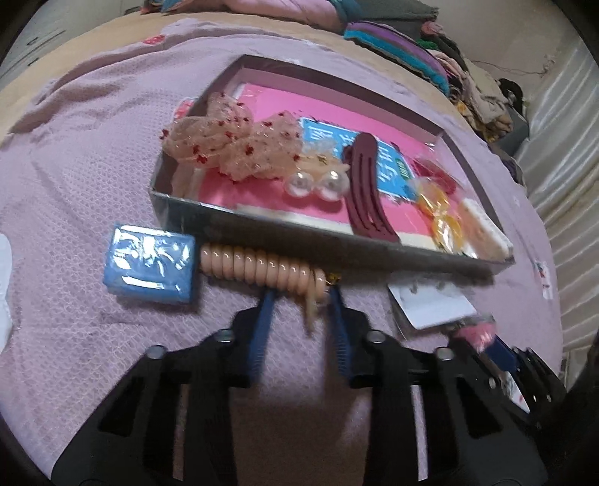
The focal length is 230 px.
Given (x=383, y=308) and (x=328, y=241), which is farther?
(x=383, y=308)

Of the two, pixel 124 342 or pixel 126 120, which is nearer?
pixel 124 342

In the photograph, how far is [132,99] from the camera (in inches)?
5.96

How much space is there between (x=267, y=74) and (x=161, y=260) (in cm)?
24.4

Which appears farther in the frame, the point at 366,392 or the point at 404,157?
the point at 404,157

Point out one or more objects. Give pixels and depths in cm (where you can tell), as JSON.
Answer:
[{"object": "tray", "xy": [337, 243], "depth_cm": 10.8}, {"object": "peach spiral hair tie", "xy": [261, 267]}]

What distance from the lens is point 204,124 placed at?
112 millimetres

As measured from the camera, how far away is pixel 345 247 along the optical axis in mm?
111

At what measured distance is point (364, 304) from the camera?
0.420ft

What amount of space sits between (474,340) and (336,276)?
0.116m

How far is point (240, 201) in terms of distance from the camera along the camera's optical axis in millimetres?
136

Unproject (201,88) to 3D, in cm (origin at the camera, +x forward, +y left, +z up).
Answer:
(18.4, 10.1, 15.4)

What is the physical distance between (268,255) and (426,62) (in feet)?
4.112

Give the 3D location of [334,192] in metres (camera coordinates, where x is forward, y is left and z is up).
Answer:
(0.147, -0.023, 0.030)

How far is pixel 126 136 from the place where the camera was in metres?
0.133

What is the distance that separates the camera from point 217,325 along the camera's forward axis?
0.099 meters

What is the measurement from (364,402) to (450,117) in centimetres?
74.1

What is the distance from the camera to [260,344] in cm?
8.2
